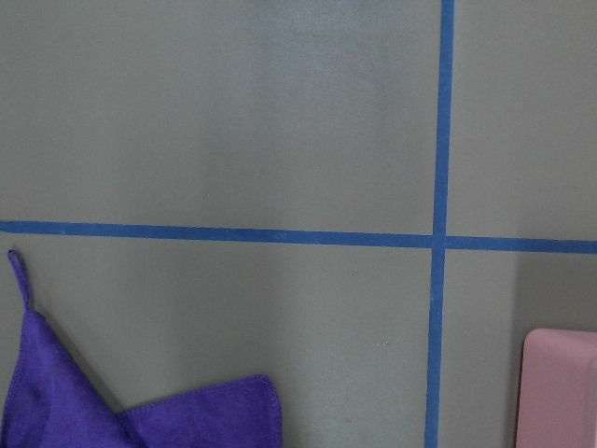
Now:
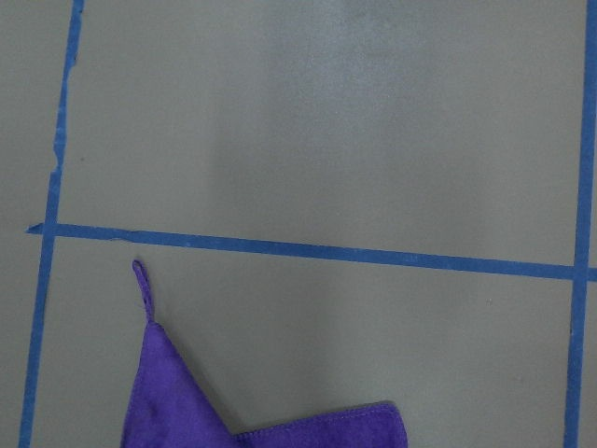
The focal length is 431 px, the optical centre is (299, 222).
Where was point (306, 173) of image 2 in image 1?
[176, 156]
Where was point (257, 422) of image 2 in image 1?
[140, 399]
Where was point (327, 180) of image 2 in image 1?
[197, 162]
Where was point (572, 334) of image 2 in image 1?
[432, 299]
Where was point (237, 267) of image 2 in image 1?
[112, 252]
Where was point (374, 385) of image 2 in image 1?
[249, 357]
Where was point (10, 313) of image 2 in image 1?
out of view
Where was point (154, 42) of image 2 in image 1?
[18, 29]
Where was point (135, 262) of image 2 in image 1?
[11, 252]
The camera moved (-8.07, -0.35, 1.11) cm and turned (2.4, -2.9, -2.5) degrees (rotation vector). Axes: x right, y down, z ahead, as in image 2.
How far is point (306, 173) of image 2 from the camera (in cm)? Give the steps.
Match in image 1: (176, 156)
Lens distortion: small
Corrected for the turn = (176, 156) rotated by (-2.4, 2.9, 2.5) degrees = (202, 170)
Parallax in x = 202 − 306 = -104 px
Pixels from centre = 202 − 299 = -97 px
Depth = (focal length × move right − pixels from centre × move ahead) / parallax = (431 × (-8.07) − (-97) × 1.11) / (-104) = (-3478.17 − (-107.67)) / (-104) = -3370.5 / (-104) = 32.4 cm
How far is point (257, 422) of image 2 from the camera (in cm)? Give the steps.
Match in image 1: (140, 399)
Lens distortion: small
Corrected for the turn = (140, 399) rotated by (-2.4, 2.9, 2.5) degrees = (154, 410)
Parallax in x = 154 − 257 = -103 px
Pixels from centre = 154 − 299 = -145 px
Depth = (focal length × move right − pixels from centre × move ahead) / parallax = (431 × (-8.07) − (-145) × 1.11) / (-103) = (-3478.17 − (-160.95)) / (-103) = -3317.22 / (-103) = 32.2 cm
